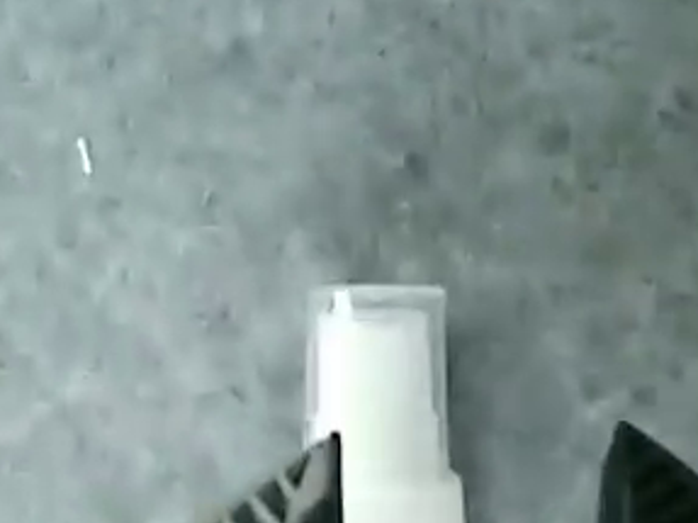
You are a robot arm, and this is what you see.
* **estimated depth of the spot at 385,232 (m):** 0.151
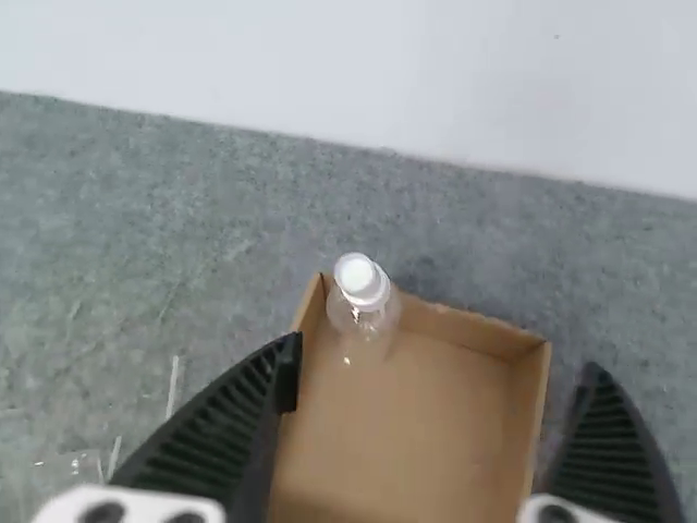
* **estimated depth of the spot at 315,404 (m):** 0.367
